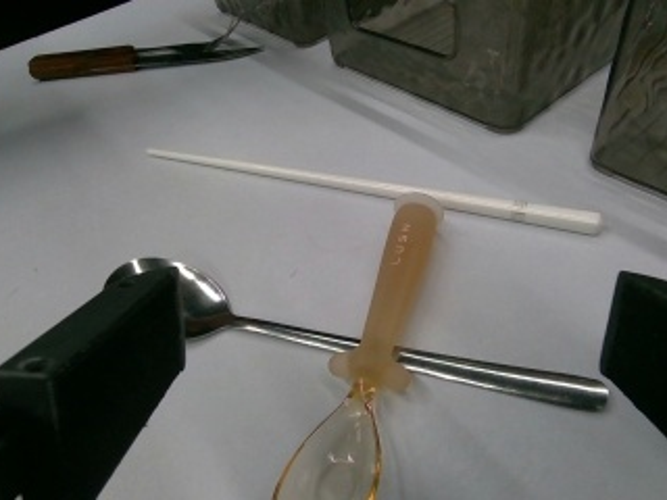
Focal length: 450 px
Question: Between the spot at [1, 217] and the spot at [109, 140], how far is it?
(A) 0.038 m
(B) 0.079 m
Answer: (B) 0.079 m

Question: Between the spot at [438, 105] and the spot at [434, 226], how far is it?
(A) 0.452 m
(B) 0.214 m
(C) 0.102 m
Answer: (C) 0.102 m

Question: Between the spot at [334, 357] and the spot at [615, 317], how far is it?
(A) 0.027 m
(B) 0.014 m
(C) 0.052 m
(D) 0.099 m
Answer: (D) 0.099 m

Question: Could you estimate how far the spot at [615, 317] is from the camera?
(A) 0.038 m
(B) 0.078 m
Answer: (B) 0.078 m

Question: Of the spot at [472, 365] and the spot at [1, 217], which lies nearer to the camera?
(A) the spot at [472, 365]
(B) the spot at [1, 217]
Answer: (A) the spot at [472, 365]

